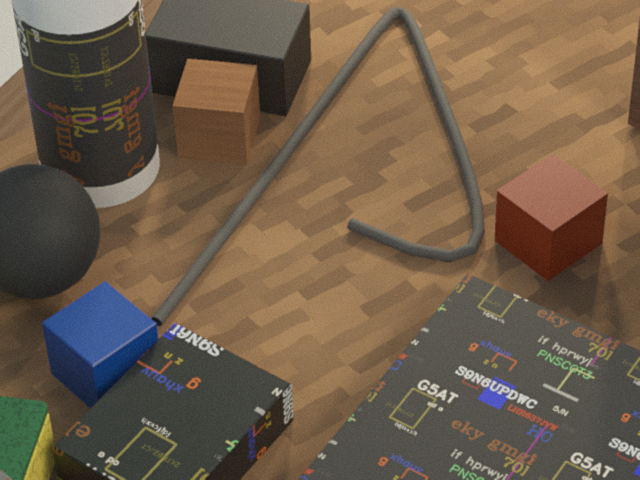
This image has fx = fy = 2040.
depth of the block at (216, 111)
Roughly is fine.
Roughly 1.06 meters.
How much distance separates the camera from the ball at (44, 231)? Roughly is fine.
It's 0.97 meters away.
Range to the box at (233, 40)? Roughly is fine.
About 1.09 meters from the camera.
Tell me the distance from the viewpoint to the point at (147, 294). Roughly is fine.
The depth is 1.02 meters.
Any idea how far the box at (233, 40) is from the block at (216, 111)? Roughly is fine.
Around 0.05 meters.
